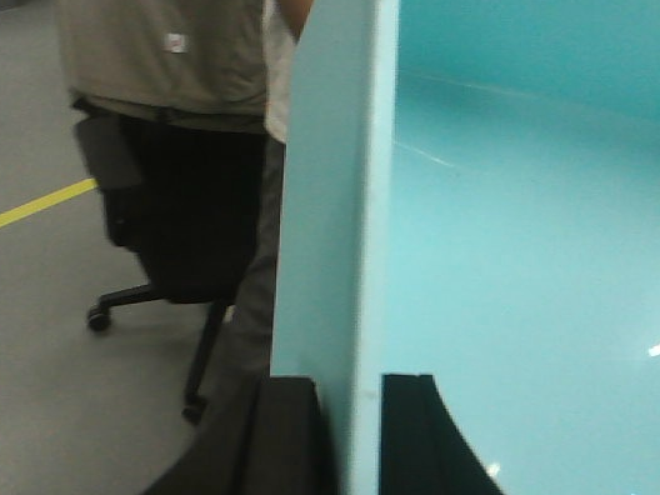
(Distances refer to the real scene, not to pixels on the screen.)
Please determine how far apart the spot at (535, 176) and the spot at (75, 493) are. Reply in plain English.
Around 133 cm, point to point.
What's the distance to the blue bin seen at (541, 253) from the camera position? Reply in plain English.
It's 23 cm away.
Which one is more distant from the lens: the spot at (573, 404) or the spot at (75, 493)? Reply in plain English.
Probably the spot at (75, 493).
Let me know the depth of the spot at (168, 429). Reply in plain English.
Around 143 cm.
